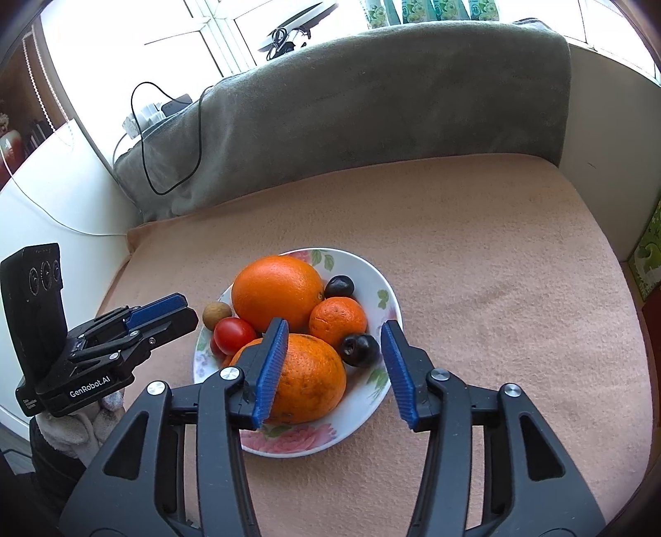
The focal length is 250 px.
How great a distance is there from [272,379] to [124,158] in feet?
1.94

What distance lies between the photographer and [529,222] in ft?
0.65

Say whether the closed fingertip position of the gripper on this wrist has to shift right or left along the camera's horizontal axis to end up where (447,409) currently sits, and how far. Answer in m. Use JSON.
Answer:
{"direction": "right", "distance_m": 0.032}

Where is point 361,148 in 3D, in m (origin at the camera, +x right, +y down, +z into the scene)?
(0.037, -0.144, 0.305)

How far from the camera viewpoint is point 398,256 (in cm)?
23.4

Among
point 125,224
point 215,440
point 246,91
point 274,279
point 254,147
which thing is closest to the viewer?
point 215,440

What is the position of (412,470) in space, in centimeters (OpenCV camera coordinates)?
(5.1, 13.3, 11.5)

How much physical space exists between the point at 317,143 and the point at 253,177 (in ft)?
0.36

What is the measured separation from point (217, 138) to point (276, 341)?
32.8cm

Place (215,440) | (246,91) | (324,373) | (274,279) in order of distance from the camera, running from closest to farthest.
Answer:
(215,440) < (324,373) < (274,279) < (246,91)

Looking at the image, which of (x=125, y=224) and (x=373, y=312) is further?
(x=125, y=224)

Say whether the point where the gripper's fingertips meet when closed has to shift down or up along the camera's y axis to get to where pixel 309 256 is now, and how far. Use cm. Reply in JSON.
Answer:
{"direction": "up", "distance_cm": 4.1}

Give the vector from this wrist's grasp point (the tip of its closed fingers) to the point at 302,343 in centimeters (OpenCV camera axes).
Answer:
(-1.8, 1.0, 0.7)

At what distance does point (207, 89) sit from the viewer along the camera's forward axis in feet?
0.95

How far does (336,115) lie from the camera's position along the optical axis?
0.27 meters

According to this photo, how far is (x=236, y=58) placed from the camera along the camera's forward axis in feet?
2.54

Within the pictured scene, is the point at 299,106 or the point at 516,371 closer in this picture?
the point at 516,371

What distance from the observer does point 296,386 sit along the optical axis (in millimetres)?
117

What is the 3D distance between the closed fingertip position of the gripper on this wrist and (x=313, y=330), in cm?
4.3

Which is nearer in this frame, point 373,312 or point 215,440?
point 215,440

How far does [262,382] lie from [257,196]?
0.35 m

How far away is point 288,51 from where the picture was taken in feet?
0.83

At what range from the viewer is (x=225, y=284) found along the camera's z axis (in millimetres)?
295

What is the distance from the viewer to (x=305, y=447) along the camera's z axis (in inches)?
4.86

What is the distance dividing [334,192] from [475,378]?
27.0 centimetres

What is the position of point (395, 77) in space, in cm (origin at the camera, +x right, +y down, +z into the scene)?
(7.0, -20.2, 22.1)

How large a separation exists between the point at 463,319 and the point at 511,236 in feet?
0.33
